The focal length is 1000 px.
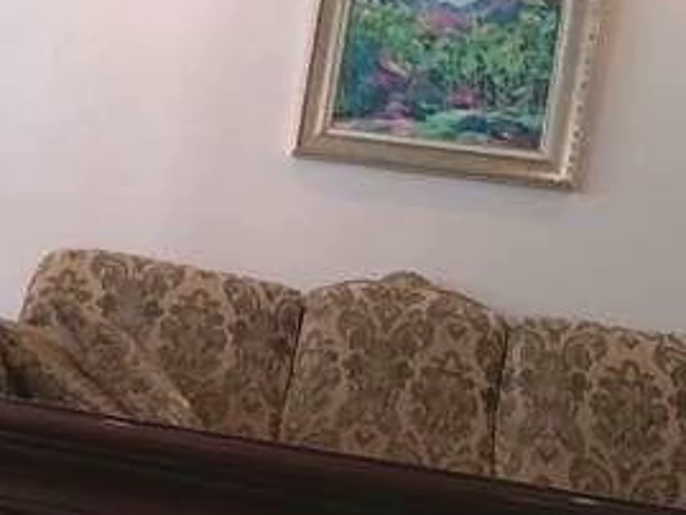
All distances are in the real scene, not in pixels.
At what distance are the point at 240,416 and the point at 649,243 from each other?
125.4cm

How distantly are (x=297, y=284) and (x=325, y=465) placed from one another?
2.199 m

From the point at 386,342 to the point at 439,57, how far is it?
3.010 ft

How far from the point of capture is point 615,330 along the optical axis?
2612mm

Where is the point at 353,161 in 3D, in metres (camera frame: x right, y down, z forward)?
(0.021, -0.269, 2.974)

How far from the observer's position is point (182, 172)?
297.0 centimetres

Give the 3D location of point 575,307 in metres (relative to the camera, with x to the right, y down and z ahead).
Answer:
(0.632, 0.146, 2.890)

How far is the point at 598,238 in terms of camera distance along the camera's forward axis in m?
2.929

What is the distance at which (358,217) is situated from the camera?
9.656 feet

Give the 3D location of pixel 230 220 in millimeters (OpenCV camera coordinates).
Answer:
(-330, -106, 2941)

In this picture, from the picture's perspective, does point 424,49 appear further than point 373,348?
Yes

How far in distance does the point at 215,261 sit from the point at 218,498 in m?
2.210

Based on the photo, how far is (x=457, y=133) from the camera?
298.7 cm

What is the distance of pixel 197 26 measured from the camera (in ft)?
10.035

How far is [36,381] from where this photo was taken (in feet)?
6.664

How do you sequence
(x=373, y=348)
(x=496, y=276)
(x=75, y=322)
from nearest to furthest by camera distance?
(x=75, y=322)
(x=373, y=348)
(x=496, y=276)

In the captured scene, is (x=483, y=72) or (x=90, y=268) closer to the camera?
(x=90, y=268)

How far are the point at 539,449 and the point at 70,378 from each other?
1145 mm

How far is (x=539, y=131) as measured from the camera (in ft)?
9.801

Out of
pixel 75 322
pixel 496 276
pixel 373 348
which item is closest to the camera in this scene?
pixel 75 322

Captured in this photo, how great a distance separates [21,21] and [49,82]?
219mm

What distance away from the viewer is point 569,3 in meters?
3.049

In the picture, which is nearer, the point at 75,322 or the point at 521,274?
the point at 75,322
